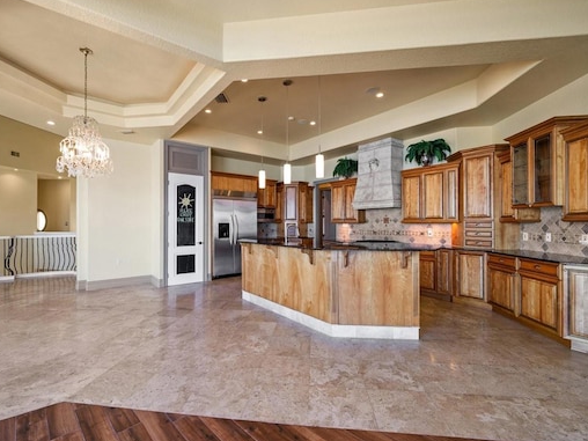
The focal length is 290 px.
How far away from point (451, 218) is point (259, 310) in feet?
11.7

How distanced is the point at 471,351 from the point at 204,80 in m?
4.34

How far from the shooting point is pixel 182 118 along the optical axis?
176 inches

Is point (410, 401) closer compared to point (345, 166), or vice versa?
point (410, 401)

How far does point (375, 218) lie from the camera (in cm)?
648

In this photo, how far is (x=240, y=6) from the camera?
266 centimetres

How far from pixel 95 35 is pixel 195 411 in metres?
3.77

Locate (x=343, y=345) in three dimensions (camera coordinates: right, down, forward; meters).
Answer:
(0.52, 1.35, 3.18)

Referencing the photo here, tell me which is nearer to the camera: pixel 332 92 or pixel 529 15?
pixel 529 15

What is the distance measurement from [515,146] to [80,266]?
7.73 meters

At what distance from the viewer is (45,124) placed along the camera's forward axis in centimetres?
475

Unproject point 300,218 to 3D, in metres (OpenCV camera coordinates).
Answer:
(0.13, -0.07, 7.97)

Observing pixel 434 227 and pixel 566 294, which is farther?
pixel 434 227

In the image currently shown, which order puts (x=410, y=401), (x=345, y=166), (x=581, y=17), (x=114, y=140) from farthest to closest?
(x=345, y=166) → (x=114, y=140) → (x=581, y=17) → (x=410, y=401)

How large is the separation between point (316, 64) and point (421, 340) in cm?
323

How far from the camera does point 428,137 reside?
573cm

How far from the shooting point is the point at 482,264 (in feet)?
15.1

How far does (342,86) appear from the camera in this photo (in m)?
4.39

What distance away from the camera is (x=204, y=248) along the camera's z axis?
624cm

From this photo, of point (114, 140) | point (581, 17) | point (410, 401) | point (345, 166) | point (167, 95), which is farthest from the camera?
point (345, 166)

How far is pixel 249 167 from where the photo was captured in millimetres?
7911

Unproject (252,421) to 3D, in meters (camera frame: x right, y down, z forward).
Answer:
(-0.28, 1.34, 1.93)

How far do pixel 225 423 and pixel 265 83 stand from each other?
408 cm
